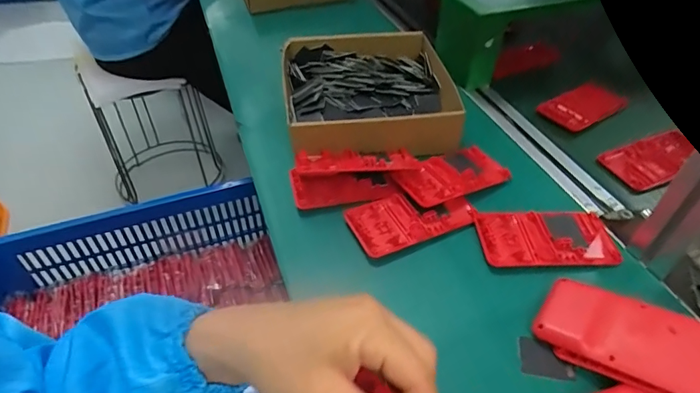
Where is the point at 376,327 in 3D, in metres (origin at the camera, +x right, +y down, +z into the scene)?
(0.012, 0.061, 0.204)

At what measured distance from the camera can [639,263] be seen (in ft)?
1.268

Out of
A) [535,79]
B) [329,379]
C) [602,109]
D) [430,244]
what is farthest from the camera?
[535,79]

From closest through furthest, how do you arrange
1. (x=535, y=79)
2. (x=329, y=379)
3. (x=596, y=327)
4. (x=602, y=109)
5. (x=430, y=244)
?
(x=329, y=379)
(x=596, y=327)
(x=430, y=244)
(x=602, y=109)
(x=535, y=79)

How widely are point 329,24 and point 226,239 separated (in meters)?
0.547

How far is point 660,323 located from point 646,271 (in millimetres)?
89

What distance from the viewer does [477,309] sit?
0.359 metres

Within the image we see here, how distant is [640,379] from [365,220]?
0.802 ft

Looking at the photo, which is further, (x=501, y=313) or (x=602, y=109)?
(x=602, y=109)

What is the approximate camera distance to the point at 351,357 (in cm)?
20.2

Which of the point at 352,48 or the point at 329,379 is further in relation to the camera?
the point at 352,48

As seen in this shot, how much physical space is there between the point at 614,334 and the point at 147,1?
1120 millimetres

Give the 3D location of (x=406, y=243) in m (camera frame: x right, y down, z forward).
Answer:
(0.051, 0.043, 0.400)

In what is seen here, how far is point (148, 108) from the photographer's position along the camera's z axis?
143.0 cm

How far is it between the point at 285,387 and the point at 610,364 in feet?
0.764

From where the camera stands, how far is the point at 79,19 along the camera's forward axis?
42.75 inches

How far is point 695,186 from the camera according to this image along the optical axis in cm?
32.5

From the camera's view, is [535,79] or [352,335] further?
[535,79]

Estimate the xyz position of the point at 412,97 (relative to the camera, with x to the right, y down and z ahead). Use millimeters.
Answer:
(79, -124, 549)

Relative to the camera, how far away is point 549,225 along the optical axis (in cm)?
40.8

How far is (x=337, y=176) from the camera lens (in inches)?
17.33

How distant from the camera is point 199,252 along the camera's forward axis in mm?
1051

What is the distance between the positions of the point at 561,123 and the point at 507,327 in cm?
31.5
